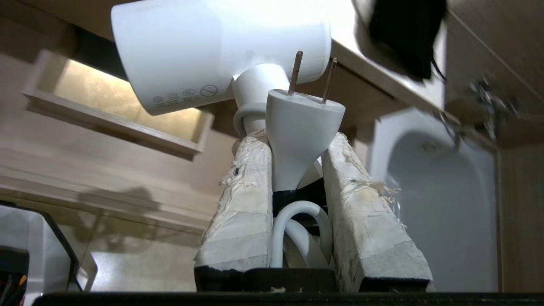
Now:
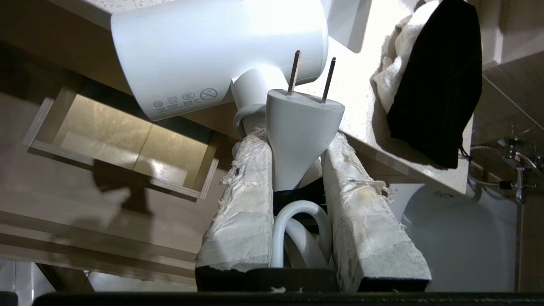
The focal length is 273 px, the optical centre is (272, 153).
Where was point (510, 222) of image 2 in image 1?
[489, 172]
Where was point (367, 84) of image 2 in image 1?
[348, 1]
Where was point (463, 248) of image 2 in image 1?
[449, 200]
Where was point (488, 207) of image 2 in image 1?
[468, 157]
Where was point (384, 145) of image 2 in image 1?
[368, 55]
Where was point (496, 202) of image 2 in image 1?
[474, 152]
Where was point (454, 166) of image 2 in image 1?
[428, 77]
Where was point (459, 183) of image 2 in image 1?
[436, 99]
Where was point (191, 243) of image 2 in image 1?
[191, 201]
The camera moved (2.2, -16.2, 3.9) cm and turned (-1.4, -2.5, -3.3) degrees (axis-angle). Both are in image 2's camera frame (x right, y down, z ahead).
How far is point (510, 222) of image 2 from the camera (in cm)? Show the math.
In image 1: (489, 172)
Lens distortion: small
Without the rotation = (489, 172) rotated by (1.4, 2.5, 3.3) degrees = (507, 179)
Disparity in y = 179 - 222 = -43 px
Pixels from centre = 179 - 153 = 26 px
Depth = (focal length * move down - pixels from centre * move ahead) / disparity = (273 * (-16.2) - 26 * 3.9) / (-43) = (-4422.6 - 101.4) / (-43) = -4524 / (-43) = 105.2 cm
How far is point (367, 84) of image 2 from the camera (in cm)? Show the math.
In image 1: (348, 1)
Lens distortion: small
Without the rotation = (348, 1) rotated by (1.4, 2.5, 3.3) degrees = (371, -5)
Disparity in y = -5 - 84 = -89 px
Pixels from centre = -5 - 153 = -158 px
Depth = (focal length * move down - pixels from centre * move ahead) / disparity = (273 * (-16.2) - (-158) * 3.9) / (-89) = (-4422.6 - (-616.2)) / (-89) = -3806.4 / (-89) = 42.8 cm
